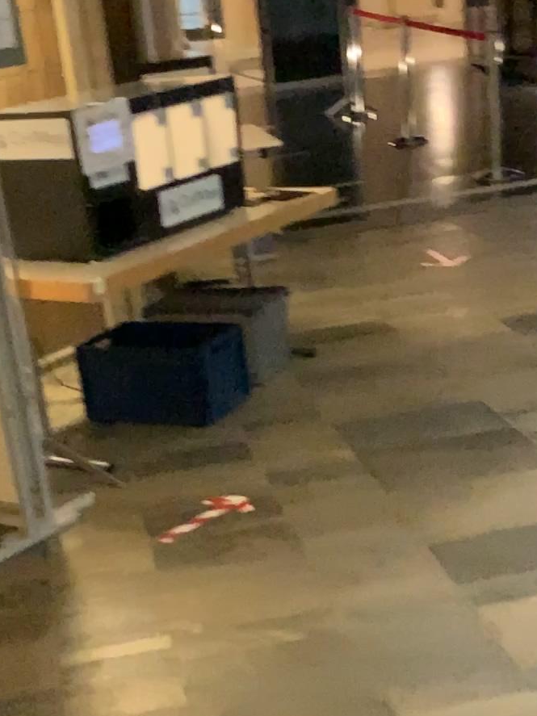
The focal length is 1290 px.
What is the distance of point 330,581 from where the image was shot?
11.7ft

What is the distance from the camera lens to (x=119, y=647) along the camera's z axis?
3326 mm

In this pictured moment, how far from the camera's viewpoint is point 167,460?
4.68 metres

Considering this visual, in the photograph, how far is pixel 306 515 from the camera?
13.3 feet

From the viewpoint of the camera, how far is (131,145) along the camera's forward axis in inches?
191
